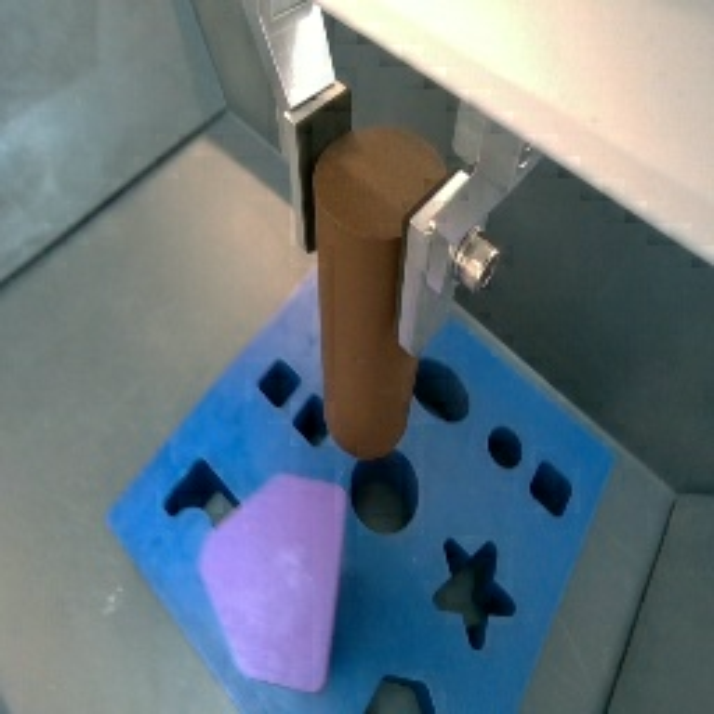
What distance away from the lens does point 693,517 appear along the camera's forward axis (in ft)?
0.991

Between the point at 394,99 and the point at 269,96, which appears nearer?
the point at 394,99

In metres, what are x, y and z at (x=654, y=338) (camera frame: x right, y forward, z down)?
(0.205, 0.289, -0.009)

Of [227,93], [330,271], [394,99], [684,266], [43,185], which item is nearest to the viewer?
[330,271]

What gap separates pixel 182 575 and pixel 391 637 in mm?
120

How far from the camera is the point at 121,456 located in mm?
325

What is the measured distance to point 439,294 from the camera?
0.395 ft

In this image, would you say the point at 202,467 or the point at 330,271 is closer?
the point at 330,271

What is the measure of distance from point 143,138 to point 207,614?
36.7cm

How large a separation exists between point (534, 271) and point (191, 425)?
26.0 centimetres

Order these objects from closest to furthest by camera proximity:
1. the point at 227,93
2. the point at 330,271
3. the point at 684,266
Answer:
the point at 330,271 < the point at 684,266 < the point at 227,93

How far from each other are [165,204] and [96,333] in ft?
0.394

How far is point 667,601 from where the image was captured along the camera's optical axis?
0.280 metres

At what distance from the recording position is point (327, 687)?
8.89 inches

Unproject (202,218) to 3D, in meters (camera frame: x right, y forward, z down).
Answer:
(-0.143, 0.422, -0.101)

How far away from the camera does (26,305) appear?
377mm

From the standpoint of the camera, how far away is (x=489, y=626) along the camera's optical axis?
0.785 ft

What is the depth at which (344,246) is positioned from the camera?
0.122m

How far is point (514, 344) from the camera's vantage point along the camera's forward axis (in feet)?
1.203

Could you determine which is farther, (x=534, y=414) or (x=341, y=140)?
(x=534, y=414)

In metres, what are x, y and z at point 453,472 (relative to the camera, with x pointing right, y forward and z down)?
(0.066, 0.274, 0.055)

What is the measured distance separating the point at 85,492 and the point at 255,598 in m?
0.230

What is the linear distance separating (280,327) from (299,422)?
0.181 feet
